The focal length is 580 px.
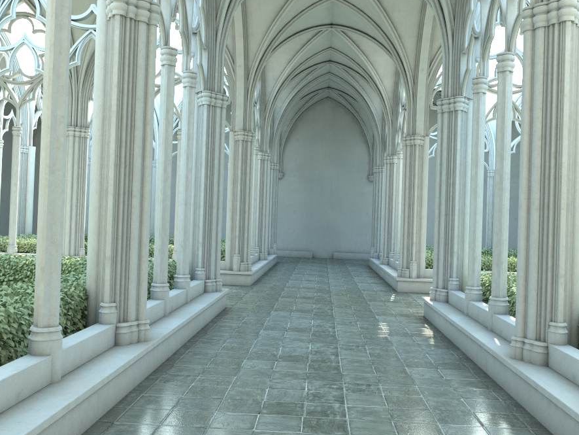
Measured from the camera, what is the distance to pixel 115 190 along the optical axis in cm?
608

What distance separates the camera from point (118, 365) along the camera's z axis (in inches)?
207

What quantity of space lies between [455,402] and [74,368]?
11.8 ft

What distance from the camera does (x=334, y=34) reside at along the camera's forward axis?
18.5m

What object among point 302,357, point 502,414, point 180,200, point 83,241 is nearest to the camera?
point 502,414

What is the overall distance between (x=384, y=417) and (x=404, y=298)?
8658mm

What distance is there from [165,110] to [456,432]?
5478 millimetres

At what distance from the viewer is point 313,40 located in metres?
18.4

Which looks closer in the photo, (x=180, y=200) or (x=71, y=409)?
(x=71, y=409)

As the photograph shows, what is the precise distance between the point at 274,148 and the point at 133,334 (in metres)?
17.8

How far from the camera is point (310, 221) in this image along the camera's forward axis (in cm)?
2809

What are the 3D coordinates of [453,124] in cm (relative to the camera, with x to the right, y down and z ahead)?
(297, -168, 1047)

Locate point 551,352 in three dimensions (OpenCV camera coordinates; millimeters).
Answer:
(2587, 1327, 5731)

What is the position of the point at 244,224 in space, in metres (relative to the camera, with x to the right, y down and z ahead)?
(-1.19, 0.17, 15.42)

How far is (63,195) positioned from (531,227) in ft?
15.0

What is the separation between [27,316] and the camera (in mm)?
4967

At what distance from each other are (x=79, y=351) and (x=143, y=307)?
3.94 ft

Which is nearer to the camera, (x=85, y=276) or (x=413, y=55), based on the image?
(x=85, y=276)

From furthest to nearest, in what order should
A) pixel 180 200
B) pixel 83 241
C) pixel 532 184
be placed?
pixel 83 241 → pixel 180 200 → pixel 532 184

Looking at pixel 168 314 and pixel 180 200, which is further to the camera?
pixel 180 200

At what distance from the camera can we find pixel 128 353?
5.74 m

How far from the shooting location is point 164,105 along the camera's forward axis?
7.96 meters

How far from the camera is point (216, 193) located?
35.6 ft
